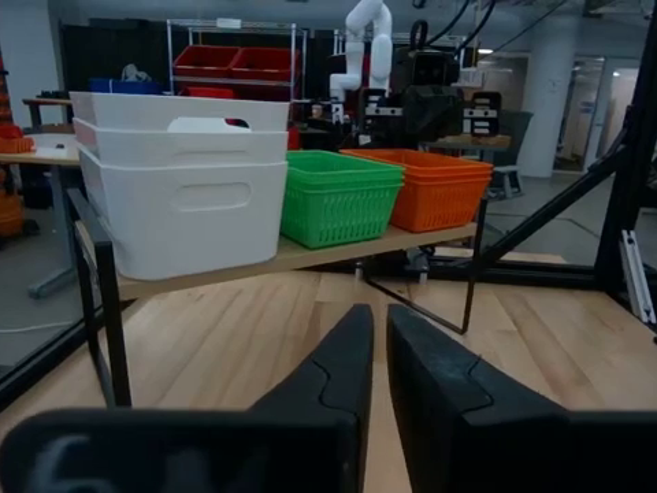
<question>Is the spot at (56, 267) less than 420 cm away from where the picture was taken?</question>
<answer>Yes.</answer>
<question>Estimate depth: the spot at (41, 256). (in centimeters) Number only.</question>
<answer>304.5</answer>
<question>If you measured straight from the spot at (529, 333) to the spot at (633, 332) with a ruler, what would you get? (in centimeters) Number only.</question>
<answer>15.6</answer>
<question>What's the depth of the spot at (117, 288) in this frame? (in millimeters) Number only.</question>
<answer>309</answer>
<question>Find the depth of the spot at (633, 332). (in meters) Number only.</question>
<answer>0.591</answer>
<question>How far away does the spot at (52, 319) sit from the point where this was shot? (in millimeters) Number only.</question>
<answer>2262</answer>
